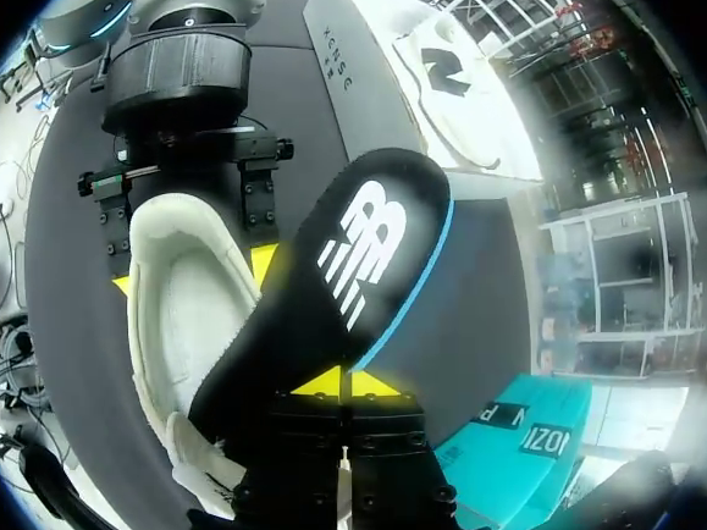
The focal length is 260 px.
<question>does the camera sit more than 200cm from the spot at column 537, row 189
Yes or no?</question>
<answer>yes</answer>
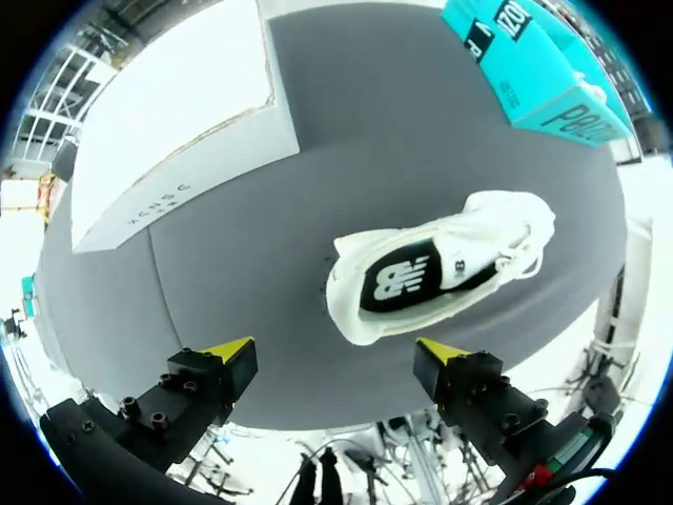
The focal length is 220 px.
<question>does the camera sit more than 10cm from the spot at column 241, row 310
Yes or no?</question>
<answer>yes</answer>
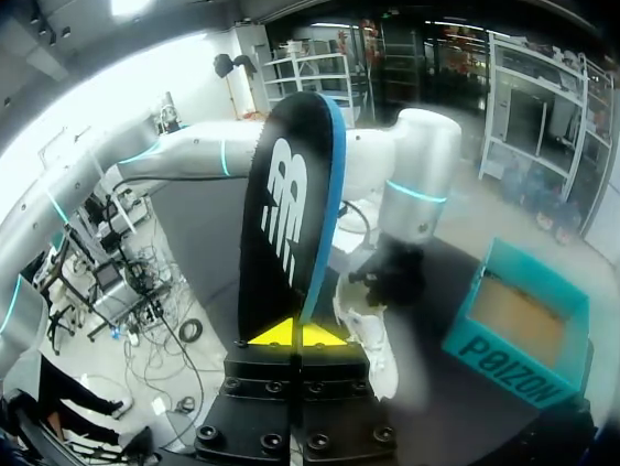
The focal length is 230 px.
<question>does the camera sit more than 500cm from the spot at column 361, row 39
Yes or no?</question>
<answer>no</answer>
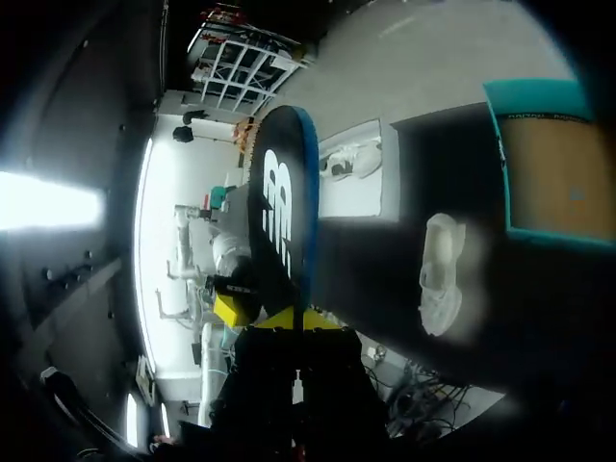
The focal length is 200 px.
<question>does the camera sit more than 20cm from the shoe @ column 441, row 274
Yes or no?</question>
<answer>yes</answer>
